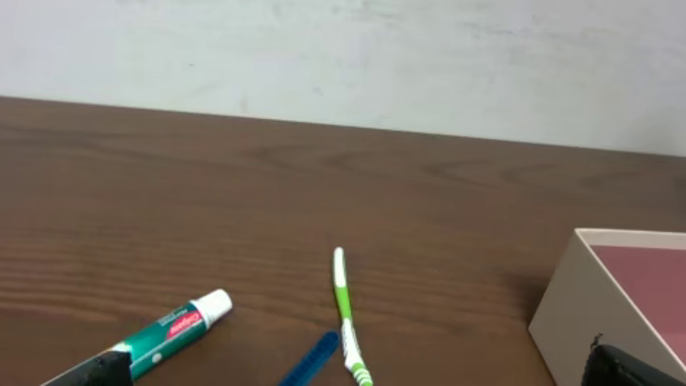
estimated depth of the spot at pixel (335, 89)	59.7 cm
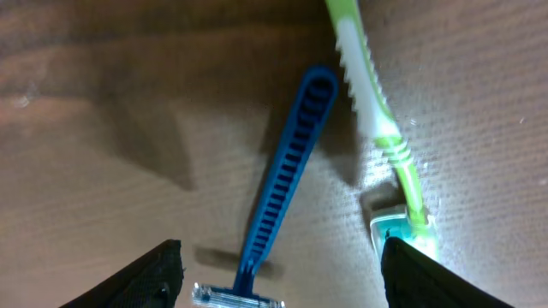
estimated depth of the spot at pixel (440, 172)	10.9 cm
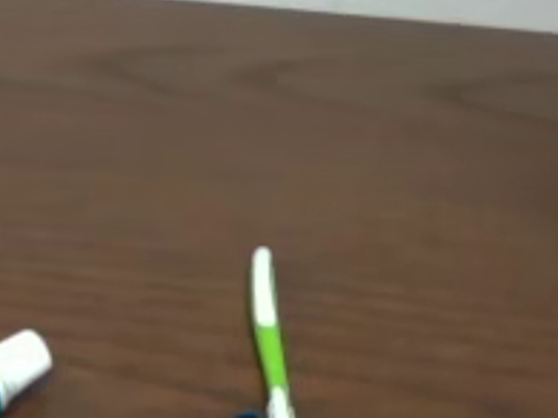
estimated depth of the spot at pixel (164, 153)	45.7 cm
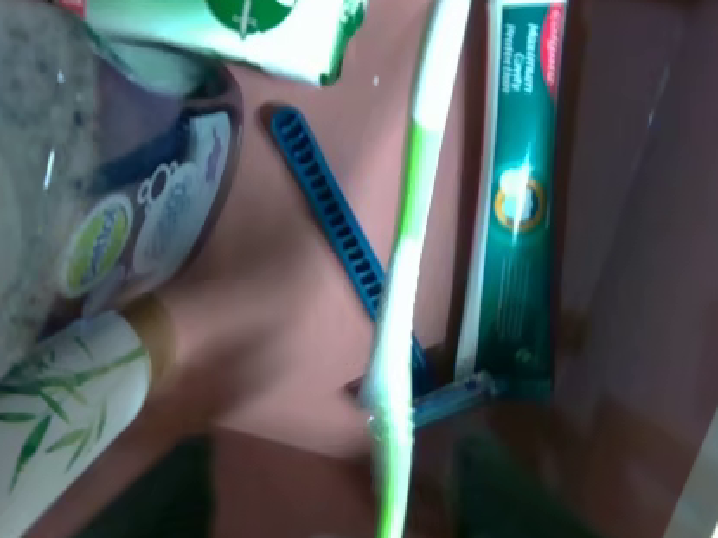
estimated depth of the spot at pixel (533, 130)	16.2 cm
